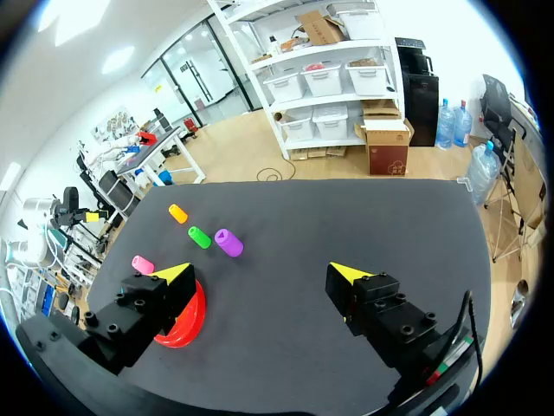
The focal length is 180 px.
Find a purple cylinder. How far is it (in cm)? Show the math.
Position in the image: (228, 243)
Opposite edges: (217, 231), (240, 254)
Size in pixels = √((240 - 217)² + (254 - 231)²) = 33 px
Real size ≈ 6.3 cm
Distance = focal length × real size / size in pixels = 180 × 6.3 / 33 = 34.4 cm
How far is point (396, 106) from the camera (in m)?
1.07
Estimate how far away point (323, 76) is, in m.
1.06
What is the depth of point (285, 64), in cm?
138.7
